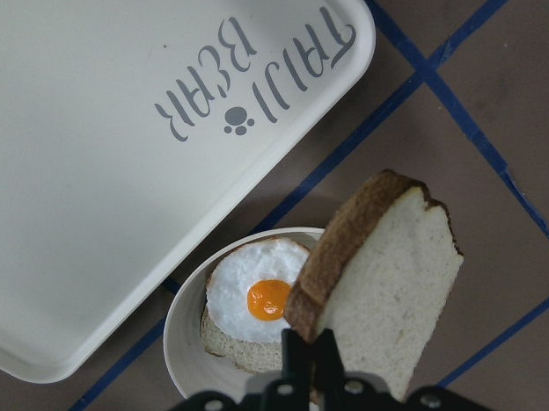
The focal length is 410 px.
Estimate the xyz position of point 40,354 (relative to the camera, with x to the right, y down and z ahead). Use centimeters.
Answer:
(-19.0, 12.1, 33.1)

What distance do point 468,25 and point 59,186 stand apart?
0.30m

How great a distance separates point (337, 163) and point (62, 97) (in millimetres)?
189

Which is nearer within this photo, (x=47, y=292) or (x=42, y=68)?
(x=42, y=68)

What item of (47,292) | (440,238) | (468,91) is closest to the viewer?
(440,238)

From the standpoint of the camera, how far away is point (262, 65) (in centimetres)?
26.7

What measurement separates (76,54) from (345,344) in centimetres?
23.2

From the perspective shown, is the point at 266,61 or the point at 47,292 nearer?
the point at 266,61

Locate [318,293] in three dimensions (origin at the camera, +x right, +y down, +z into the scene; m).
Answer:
(0.016, 0.032, 0.149)

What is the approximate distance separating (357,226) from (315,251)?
0.02 m

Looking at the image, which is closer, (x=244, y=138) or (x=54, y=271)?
(x=244, y=138)

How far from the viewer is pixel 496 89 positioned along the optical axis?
287mm

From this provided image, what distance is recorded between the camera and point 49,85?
26.0 cm

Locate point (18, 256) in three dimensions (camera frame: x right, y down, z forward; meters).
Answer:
(-0.187, 0.038, 0.299)

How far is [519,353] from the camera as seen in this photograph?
0.38 m

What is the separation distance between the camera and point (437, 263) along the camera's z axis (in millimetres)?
195

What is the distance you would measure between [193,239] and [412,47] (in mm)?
202

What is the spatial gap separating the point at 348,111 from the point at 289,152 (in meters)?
0.05

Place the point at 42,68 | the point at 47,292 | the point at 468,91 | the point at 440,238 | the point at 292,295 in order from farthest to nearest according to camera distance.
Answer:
the point at 47,292 > the point at 468,91 > the point at 42,68 > the point at 440,238 > the point at 292,295

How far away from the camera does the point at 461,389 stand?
15.37 inches

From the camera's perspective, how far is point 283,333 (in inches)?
5.99

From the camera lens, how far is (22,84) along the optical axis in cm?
25.8

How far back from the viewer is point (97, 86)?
0.26m
